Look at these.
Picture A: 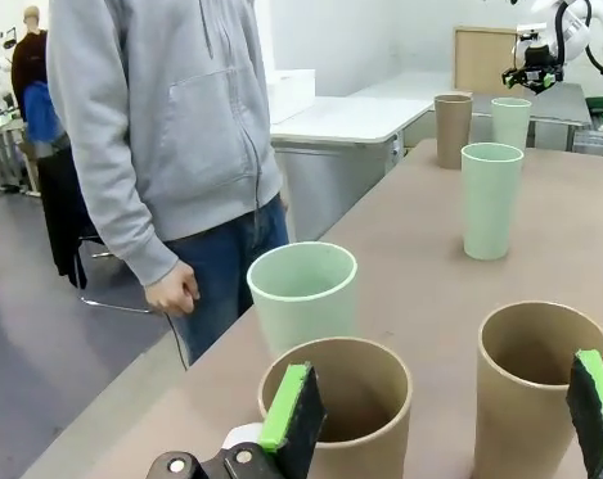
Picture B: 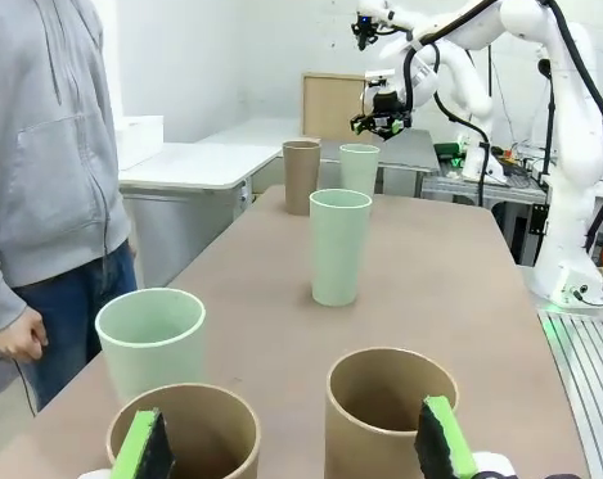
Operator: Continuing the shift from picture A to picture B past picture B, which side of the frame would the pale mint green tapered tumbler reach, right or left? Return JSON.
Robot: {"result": "left"}
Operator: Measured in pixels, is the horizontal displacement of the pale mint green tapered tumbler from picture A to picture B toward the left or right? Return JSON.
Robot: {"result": "left"}
